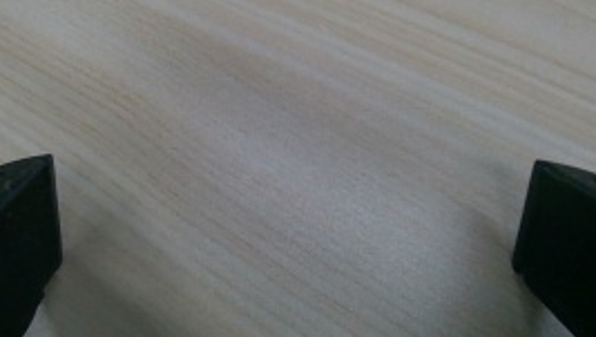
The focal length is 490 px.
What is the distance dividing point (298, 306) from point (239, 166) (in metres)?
0.032

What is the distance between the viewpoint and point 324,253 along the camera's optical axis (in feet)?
0.336

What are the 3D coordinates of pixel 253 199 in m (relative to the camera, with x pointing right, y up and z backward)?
(-0.010, -0.007, -0.105)

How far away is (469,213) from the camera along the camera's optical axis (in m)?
0.110

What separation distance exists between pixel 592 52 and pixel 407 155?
0.059 m

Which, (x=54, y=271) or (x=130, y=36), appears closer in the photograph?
(x=54, y=271)

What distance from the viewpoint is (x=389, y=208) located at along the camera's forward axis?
0.355 ft

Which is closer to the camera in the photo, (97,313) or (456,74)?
(97,313)

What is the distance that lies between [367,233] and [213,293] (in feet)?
0.112

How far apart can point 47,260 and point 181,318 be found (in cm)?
2.8

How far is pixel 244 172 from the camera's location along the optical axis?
0.108m

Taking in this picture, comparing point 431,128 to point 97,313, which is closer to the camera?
point 97,313

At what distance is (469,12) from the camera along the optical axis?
5.24 inches

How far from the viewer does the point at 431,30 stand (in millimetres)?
129

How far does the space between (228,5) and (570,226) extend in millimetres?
92

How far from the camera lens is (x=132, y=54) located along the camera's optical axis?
117mm

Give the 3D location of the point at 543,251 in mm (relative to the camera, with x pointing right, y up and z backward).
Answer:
(39, -13, -84)

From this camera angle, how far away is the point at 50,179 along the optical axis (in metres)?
0.076

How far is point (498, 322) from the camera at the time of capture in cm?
10.1

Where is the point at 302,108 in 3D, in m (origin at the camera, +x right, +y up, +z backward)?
(0.001, 0.014, -0.116)

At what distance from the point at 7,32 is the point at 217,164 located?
6.7 cm
